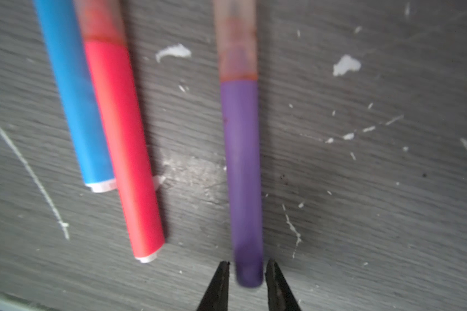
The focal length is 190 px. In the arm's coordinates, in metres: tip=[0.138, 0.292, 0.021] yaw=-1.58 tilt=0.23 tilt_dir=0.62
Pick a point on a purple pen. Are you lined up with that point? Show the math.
Purple pen: pixel (234, 10)
Going straight down, the gripper lands at: (247, 270)
Offset right in the picture ~ -0.005 m
Offset up in the picture ~ 0.106 m
Picture right, in the arm's axes = (cos(yaw), sin(yaw)) = (cos(-1.58), sin(-1.58)) = (-0.009, -1.000)
Picture up, in the arm's axes = (-sin(yaw), cos(yaw)) = (1.000, -0.009)
Move = offset right * picture right + offset up * picture up = -0.005 * (-0.009, -1.000) + 0.106 * (1.000, -0.009) = (0.106, 0.004) m
Target = tip + move = (0.138, 0.292) + (0.106, 0.004) = (0.244, 0.296) m
Distance to move = sqrt(0.106**2 + 0.004**2) = 0.106 m
Lined up (within 0.02 m)? 0.106 >= 0.02, so no
